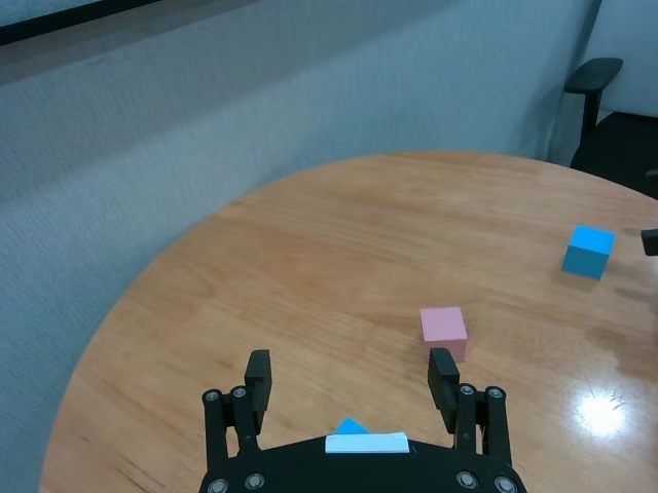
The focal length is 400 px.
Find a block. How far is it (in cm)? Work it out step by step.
Pixel: (588, 254)
Edges: (582, 276), (594, 229)
Span in pixels = sqrt((594 - 582)**2 + (276 - 229)**2) = 49 px
Actual span ~ 4.1 cm
Distance = focal length * actual span / span in pixels = 400 * 4.1 / 49 = 33.5 cm
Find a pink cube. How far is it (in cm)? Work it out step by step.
Pixel: (444, 329)
Edges: (423, 336), (465, 334)
Span in pixels = sqrt((465 - 423)**2 + (336 - 334)**2) = 42 px
Actual span ~ 3.0 cm
Distance = focal length * actual span / span in pixels = 400 * 3.0 / 42 = 28.6 cm
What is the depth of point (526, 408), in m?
0.272
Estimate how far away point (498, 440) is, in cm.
12.4
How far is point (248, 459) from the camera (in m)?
0.103
